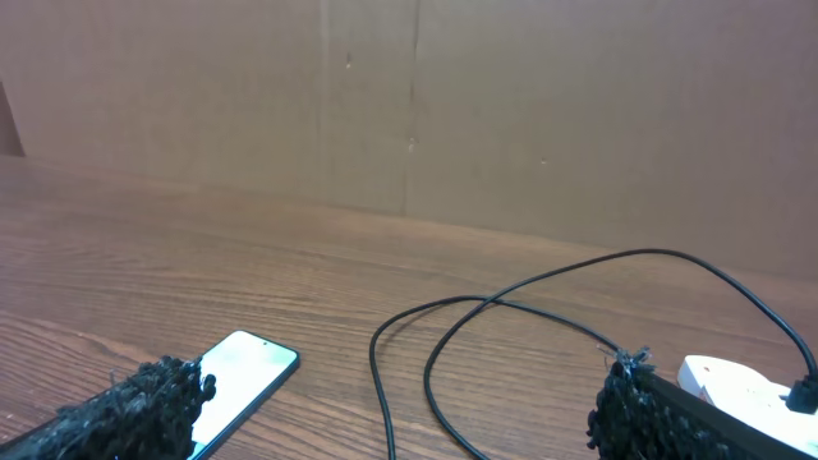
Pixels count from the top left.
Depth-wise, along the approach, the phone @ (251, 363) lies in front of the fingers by 19.3 cm.
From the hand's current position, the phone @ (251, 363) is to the left.
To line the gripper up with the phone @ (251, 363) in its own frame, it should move 12.9 cm left and 17.4 cm down.
